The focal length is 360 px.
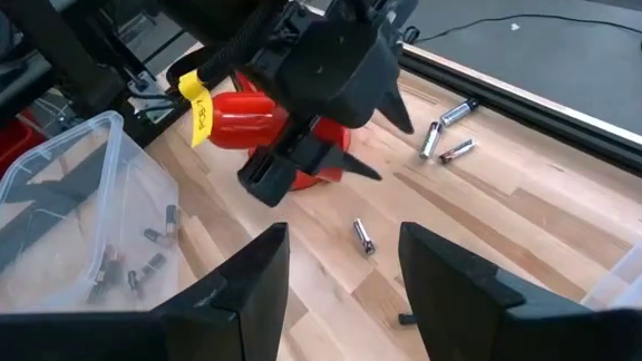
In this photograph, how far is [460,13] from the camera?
1.829 metres

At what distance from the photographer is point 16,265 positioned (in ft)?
1.994

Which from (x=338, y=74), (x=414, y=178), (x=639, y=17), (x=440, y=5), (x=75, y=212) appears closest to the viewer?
(x=338, y=74)

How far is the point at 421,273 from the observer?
88 millimetres

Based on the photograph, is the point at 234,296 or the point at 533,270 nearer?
the point at 234,296

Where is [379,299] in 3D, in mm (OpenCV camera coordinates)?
(60, 122, 373)

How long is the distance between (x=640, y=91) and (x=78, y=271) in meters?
1.745

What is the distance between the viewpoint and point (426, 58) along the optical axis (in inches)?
20.11

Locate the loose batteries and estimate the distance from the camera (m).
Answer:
(363, 236), 0.409 m

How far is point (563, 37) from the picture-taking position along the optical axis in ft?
5.030

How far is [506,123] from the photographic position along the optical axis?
0.426 meters

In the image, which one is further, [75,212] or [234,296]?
[75,212]

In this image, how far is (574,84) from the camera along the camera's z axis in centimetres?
139.7

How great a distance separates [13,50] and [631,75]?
199.3cm

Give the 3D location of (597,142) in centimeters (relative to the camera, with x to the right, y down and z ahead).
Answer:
(28.1, -3.9, 36.7)

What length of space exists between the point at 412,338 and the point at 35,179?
54.6 centimetres

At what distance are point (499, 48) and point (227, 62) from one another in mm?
1735

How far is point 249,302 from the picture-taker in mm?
63
